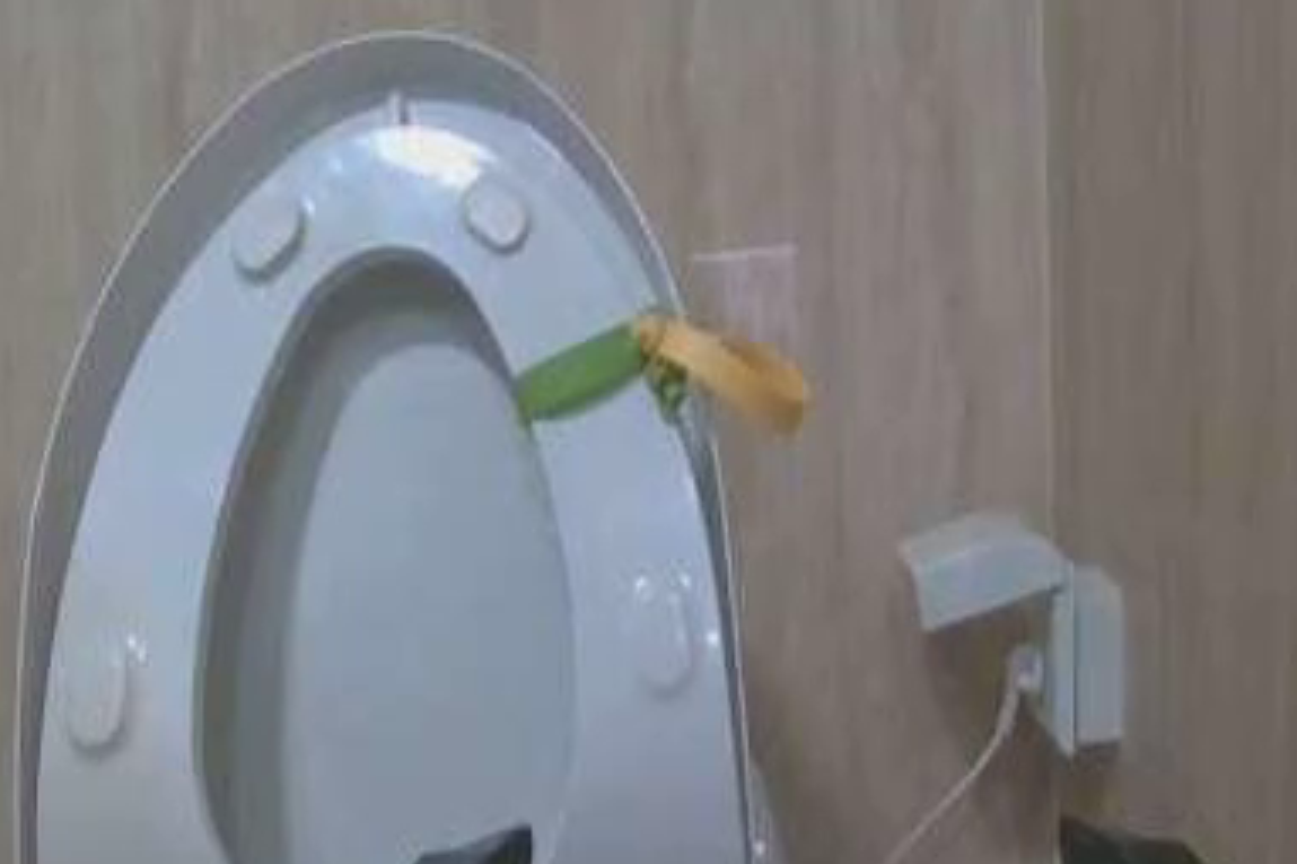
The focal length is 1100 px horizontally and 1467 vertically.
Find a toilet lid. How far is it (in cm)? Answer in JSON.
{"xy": [360, 621], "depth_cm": 63.3}
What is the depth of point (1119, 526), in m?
0.81
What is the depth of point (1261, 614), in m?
0.62
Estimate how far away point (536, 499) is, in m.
0.63
